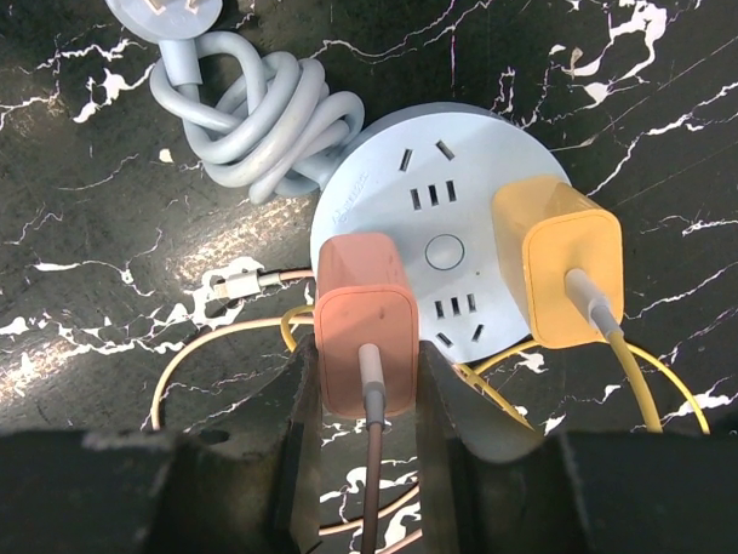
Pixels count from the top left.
The depth of point (x=284, y=533) is 56 mm.
From the camera's viewpoint, the closer of point (x=227, y=550) and point (x=335, y=243) is point (x=227, y=550).
Checking point (x=179, y=62) against point (x=364, y=93), the farther from the camera turns out to be point (x=364, y=93).
In this image, the depth of point (x=126, y=41) is roughly 179 mm.
Point (x=624, y=112) has a depth from the camera of 193 mm.
From point (x=624, y=112) to point (x=284, y=533) it is 204 mm.
